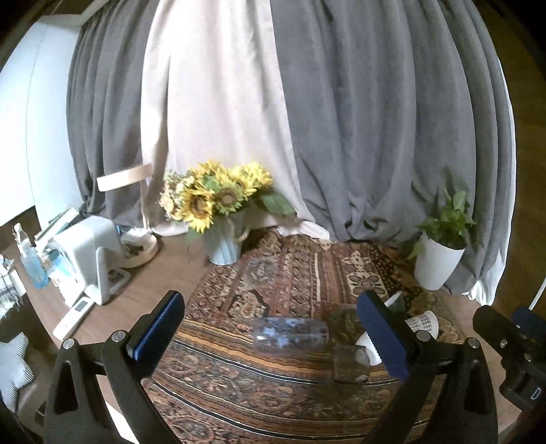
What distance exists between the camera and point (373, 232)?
570 mm

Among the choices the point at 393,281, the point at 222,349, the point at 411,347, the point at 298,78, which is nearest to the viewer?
the point at 411,347

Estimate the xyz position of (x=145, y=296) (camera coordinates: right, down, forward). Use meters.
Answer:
(-0.308, 0.164, 0.437)

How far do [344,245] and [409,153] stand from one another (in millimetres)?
346

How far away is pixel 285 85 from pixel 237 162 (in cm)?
25.5

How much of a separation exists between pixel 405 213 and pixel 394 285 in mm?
192

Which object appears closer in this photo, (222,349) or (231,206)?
(222,349)

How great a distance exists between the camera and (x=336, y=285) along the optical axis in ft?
1.605

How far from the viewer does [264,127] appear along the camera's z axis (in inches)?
19.91

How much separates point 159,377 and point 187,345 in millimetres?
89

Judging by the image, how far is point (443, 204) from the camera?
441 mm

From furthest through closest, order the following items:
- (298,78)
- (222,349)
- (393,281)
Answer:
(393,281) → (298,78) → (222,349)

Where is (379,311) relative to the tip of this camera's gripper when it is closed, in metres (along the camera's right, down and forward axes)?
(0.051, 0.003, -0.047)

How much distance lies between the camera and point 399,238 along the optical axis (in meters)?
0.538

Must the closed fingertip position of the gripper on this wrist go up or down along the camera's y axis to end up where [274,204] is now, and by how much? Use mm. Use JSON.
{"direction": "up", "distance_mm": 103}

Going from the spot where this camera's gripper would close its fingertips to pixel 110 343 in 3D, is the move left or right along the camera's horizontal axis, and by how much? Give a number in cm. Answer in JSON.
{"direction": "left", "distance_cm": 6.5}

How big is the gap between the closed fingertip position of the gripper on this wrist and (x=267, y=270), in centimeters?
42.1

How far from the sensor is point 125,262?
51.9 cm

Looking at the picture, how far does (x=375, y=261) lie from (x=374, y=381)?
375 millimetres

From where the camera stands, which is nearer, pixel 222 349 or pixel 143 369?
pixel 143 369

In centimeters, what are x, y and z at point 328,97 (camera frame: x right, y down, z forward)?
(13.7, -30.8, 40.5)

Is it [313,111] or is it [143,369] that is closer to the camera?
[143,369]

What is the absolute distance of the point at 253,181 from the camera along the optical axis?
48.1 centimetres

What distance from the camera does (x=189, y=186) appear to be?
42.5 centimetres

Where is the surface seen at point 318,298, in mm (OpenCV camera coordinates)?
(110, 153, 453)

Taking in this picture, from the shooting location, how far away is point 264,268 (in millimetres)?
552

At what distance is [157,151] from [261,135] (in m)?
0.363
